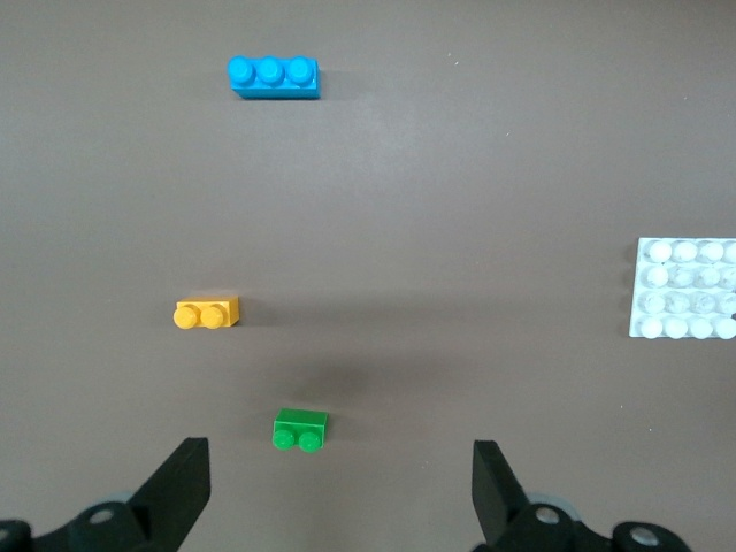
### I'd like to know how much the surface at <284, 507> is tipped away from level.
Approximately 0°

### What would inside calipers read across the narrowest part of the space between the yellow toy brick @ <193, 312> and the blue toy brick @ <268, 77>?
Approximately 23.2 cm

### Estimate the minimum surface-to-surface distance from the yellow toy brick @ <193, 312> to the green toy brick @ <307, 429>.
Approximately 13.0 cm

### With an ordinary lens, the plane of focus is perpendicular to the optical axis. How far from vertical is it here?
Approximately 82°

